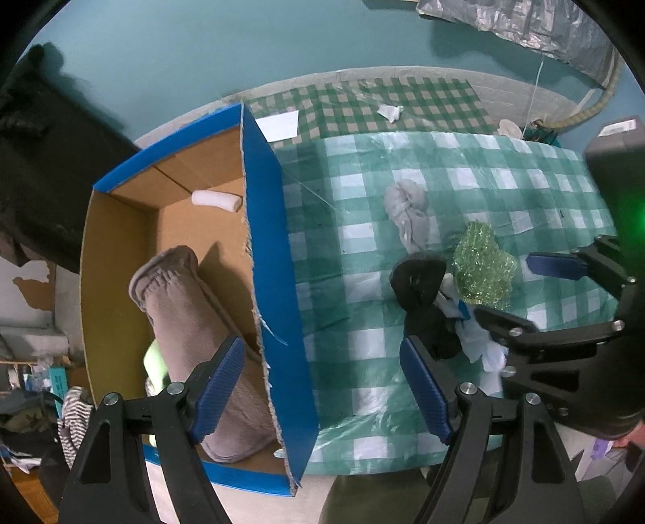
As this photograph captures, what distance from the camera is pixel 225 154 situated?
23.0 cm

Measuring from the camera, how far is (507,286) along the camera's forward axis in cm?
17.3

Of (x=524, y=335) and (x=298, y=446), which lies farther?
(x=298, y=446)

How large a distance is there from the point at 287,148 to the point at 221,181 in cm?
9.3

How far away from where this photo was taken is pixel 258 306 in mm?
134

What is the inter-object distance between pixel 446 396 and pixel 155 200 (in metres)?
0.36

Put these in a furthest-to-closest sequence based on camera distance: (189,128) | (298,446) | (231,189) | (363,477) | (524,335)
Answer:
(231,189) > (363,477) > (189,128) > (298,446) > (524,335)

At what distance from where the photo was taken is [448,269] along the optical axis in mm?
228

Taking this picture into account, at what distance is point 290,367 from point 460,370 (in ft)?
0.57

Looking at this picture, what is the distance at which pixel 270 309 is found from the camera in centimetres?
15.5

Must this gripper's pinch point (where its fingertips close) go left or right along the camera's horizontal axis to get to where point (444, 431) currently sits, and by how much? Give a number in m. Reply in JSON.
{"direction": "right", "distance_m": 0.040}

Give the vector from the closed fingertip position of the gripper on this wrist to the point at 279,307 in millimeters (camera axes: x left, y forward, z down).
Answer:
(30, 47, -9)

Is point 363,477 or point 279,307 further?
point 363,477

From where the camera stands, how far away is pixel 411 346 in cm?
10.3

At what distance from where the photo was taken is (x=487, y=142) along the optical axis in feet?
0.79

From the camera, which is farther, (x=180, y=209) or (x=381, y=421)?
(x=180, y=209)

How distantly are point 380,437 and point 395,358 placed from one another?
9.0 cm

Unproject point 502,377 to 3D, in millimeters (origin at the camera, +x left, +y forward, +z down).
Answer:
(-83, 83, 49)

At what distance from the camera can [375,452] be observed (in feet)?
0.68

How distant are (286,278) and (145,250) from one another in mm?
236

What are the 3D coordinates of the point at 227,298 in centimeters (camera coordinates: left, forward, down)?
(10.2, 25.8, 2.9)

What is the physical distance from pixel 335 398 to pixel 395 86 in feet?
2.91

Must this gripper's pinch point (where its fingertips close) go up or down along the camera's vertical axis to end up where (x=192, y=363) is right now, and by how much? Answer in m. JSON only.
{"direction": "down", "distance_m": 0.037}

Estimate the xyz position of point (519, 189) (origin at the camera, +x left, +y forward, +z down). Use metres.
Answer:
(-0.252, 0.226, -0.104)

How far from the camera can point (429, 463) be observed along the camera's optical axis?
193mm

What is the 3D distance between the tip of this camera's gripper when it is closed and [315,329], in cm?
11.2

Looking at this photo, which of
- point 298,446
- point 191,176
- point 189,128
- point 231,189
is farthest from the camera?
point 231,189
